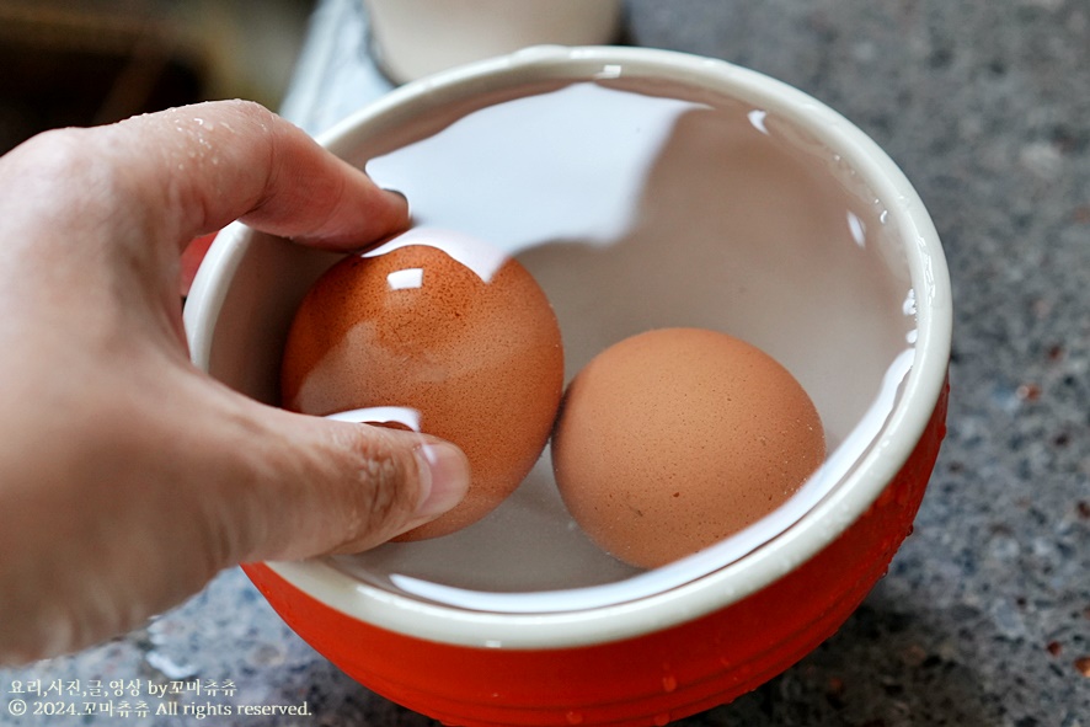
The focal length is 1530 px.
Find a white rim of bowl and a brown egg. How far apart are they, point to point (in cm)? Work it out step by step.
White rim of bowl: pixel (763, 556), depth ≈ 22.2 cm
Brown egg: pixel (436, 354), depth ≈ 26.6 cm
Gap across the image ≈ 5.9 cm
Depth gap = 26.6 − 22.2 = 4.4 cm
Total distance = √(gap across the image² + depth gap²) = √(5.9² + 4.4²) = 7.4 cm
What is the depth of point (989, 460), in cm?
31.8
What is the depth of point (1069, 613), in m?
0.29
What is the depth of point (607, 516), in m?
0.26
